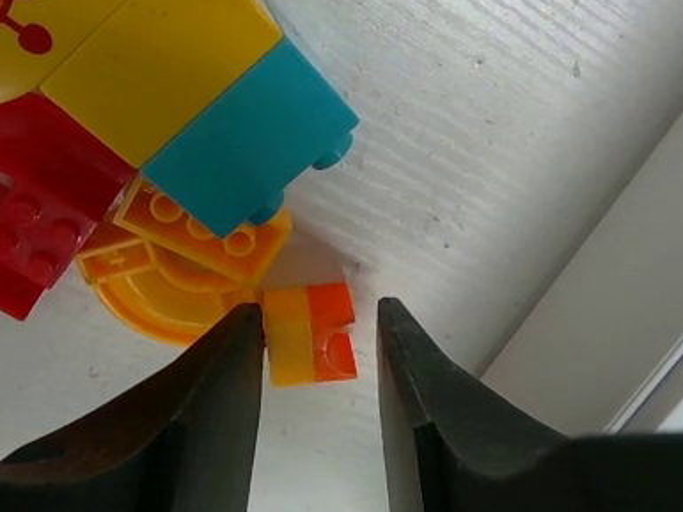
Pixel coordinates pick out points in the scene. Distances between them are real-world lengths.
Prompt: How far from point (x=68, y=222) is point (x=481, y=39)? Roughly is fine.
Response: Approximately 9 cm.

Prompt: Estimate the camera's range to point (x=125, y=356). Roughly is fine.
Response: Depth: 16 cm.

Prompt: Range to point (x=0, y=158)? Roughly is fine.
Response: Roughly 12 cm.

Prompt: Compute the norm of the vector from point (x=0, y=158) to point (x=208, y=124). Roughly is fine.
Response: Looks like 4 cm.

Prompt: Is point (x=614, y=415) less than 8.9 cm out from the lens?
Response: no

Prompt: I'd like the distance from the camera to point (x=208, y=124). Roughly is fine.
Response: 11 cm, roughly.

Prompt: Say how far point (x=125, y=356) is from point (x=614, y=415). Roughly is fine.
Response: I'd say 11 cm.

Prompt: What's the camera's distance to point (x=481, y=39)? Roughly is fine.
Response: Point (x=481, y=39) sits about 14 cm away.

